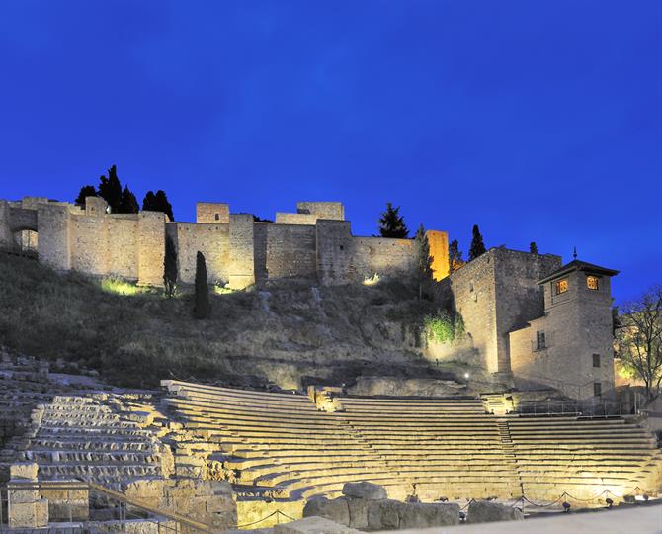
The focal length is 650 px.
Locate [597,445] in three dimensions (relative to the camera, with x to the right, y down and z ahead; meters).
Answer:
(9.36, 6.27, 22.86)

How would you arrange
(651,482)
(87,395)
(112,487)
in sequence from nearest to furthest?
1. (112,487)
2. (87,395)
3. (651,482)

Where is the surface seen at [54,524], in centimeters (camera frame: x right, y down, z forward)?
(-337, 314, 793)

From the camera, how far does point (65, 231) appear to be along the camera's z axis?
42281 millimetres

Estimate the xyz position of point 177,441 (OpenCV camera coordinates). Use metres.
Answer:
(-3.42, 3.88, 14.47)

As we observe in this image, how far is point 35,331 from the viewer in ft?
101

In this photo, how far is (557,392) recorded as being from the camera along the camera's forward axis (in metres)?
29.7

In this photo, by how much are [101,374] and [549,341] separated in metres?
21.1

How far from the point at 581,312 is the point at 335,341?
14.0m

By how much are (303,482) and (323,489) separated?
76 cm

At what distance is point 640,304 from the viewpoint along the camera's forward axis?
35906 mm

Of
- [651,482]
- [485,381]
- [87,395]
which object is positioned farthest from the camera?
[485,381]

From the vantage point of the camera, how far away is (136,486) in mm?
9789

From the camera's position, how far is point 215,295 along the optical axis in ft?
137

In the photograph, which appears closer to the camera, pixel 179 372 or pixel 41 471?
pixel 41 471

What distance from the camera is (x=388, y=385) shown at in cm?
3142

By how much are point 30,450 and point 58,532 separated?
3.99m

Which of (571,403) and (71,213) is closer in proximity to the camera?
(571,403)

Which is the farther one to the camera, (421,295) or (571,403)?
(421,295)

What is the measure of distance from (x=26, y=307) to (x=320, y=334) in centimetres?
1596

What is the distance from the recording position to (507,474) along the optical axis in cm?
2245

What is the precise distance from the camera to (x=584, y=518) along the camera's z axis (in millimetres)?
5461

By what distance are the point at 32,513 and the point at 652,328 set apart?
31.2m
